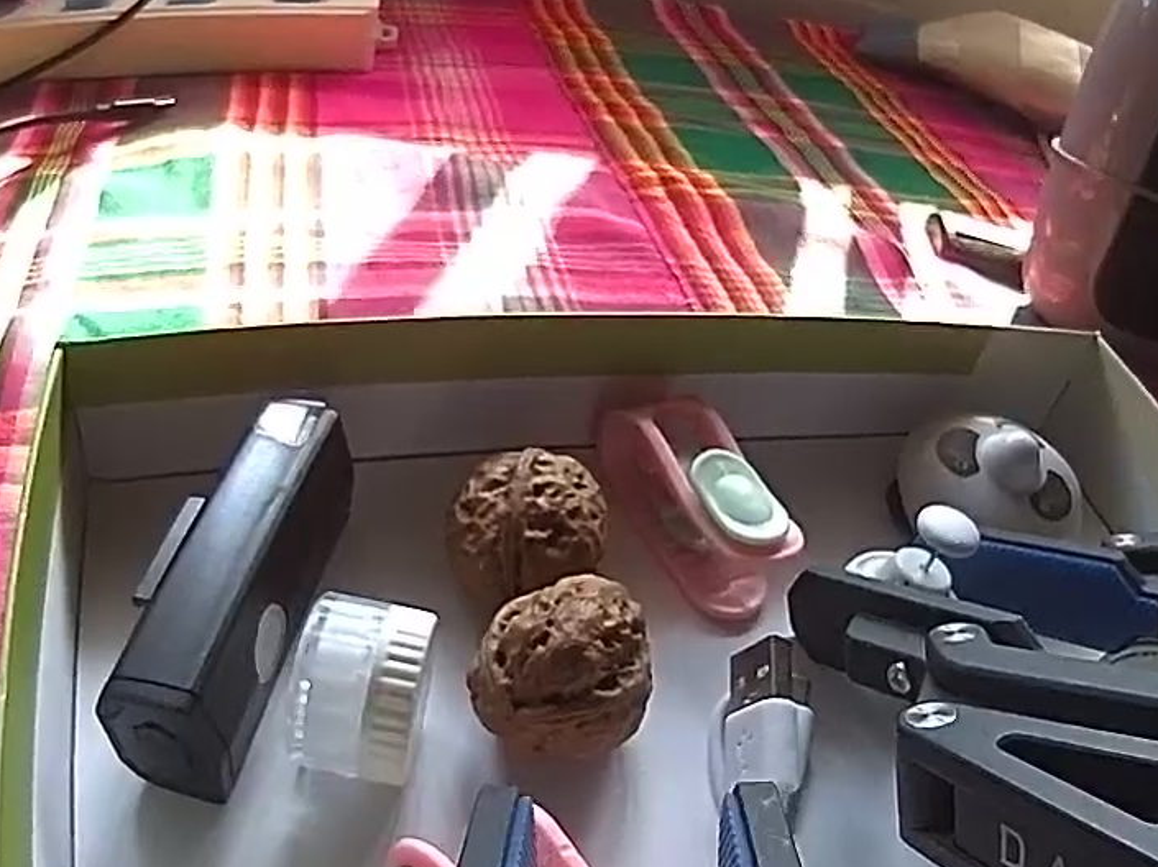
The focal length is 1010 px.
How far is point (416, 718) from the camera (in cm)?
15.1
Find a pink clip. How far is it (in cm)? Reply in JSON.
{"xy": [646, 445], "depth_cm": 19.3}
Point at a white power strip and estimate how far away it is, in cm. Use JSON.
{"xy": [299, 9], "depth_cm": 30.9}
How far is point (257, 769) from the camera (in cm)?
15.1
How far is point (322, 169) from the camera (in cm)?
27.4
